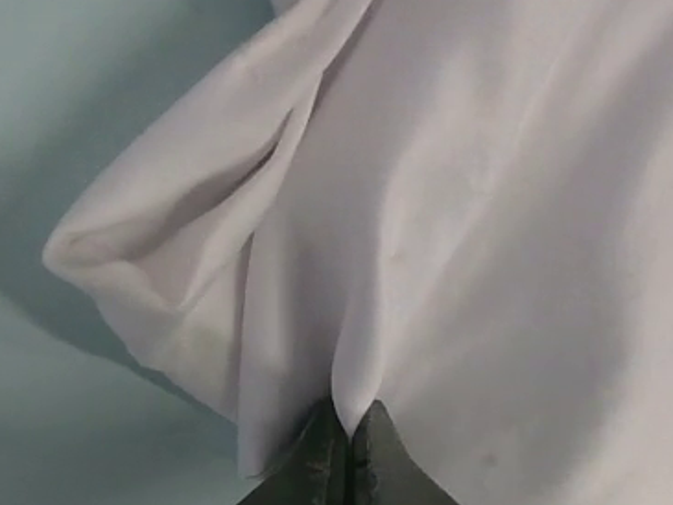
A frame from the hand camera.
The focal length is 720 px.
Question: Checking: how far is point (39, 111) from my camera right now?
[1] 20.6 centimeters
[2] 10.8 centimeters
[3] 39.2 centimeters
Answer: 2

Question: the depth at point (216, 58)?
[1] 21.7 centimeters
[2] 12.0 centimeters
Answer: 2

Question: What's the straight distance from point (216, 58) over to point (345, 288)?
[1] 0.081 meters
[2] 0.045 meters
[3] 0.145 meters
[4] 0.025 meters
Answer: 2

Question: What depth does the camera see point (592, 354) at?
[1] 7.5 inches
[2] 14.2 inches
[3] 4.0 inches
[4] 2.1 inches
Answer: 1

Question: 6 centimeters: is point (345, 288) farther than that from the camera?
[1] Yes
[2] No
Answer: 1

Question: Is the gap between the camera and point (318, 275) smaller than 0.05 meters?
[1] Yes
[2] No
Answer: 2

